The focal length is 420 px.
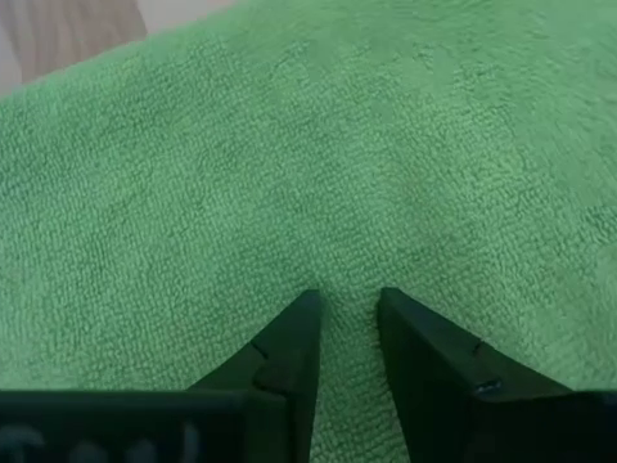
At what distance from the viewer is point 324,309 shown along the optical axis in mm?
104

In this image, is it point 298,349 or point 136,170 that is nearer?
point 298,349

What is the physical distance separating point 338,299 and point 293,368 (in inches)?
1.66

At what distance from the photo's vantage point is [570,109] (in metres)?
0.110

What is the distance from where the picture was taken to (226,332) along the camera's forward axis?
10.4 centimetres

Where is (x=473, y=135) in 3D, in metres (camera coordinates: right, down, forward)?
(0.045, -0.026, 0.113)

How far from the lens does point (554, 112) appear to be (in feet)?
0.364

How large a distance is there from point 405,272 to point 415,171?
27 millimetres

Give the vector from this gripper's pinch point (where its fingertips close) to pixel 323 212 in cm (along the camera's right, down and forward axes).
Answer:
(-0.7, -2.4, 0.1)

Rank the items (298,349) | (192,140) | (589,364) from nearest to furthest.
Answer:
(298,349) → (589,364) → (192,140)

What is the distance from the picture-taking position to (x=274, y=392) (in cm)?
5.6

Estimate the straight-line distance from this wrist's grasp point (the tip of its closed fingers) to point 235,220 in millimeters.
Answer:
38

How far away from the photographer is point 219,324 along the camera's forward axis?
0.105 metres

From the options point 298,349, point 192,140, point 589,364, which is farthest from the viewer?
point 192,140

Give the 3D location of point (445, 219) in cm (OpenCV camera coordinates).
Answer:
(3.5, -0.3, 10.7)

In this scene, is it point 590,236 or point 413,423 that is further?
point 590,236

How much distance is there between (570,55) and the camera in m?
0.113

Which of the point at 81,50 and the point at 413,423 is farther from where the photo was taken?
the point at 81,50

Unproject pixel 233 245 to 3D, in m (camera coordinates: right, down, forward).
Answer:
(-0.020, 0.004, 0.109)

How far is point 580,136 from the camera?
10.9 cm

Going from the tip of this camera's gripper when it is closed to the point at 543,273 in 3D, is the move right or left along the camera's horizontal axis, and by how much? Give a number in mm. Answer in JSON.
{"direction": "right", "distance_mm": 47}

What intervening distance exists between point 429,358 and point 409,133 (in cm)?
6.5

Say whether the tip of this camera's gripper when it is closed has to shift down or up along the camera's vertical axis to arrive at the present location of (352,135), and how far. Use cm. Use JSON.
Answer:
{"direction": "up", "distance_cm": 4.6}

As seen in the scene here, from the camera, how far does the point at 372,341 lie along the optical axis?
4.05 inches

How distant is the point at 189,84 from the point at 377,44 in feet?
0.181

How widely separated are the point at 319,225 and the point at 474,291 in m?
0.042
